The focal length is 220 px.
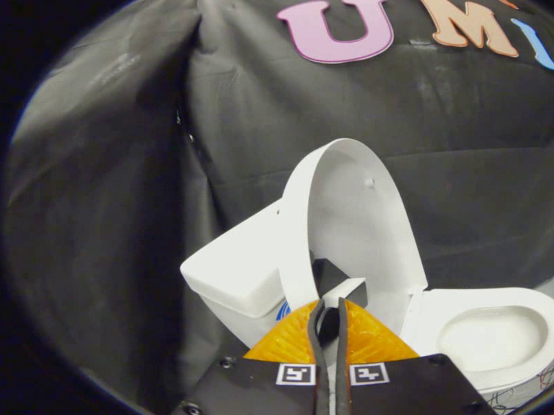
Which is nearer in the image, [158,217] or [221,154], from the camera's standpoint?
[158,217]

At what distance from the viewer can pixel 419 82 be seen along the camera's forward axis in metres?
0.384

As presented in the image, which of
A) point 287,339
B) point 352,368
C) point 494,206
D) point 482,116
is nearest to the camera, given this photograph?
point 352,368

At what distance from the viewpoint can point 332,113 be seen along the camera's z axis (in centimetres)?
48.8

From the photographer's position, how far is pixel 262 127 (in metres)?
0.541

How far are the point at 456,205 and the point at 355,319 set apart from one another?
57.7cm

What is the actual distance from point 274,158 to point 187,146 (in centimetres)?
24.5

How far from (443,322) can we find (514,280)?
598 mm

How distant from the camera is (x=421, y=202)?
1.634ft

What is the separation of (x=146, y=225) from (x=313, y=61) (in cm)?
55.9

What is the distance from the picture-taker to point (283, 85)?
1.608ft

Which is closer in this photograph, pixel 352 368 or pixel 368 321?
pixel 352 368

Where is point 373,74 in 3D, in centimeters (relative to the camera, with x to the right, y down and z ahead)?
(20.3, -37.6, 41.5)

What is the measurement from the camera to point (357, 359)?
6.7 centimetres

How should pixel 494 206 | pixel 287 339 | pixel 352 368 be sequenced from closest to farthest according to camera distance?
pixel 352 368 → pixel 287 339 → pixel 494 206

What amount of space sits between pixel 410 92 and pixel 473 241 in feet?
1.755

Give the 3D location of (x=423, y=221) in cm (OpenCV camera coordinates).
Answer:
(39.1, 4.1, 51.4)

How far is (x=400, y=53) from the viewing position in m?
0.361

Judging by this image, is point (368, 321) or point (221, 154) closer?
point (368, 321)

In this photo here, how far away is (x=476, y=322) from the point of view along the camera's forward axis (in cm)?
28.6

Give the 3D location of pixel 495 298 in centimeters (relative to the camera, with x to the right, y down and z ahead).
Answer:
(46.4, 23.6, 27.6)

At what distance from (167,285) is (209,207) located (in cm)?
25.5

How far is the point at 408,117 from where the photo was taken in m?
0.433
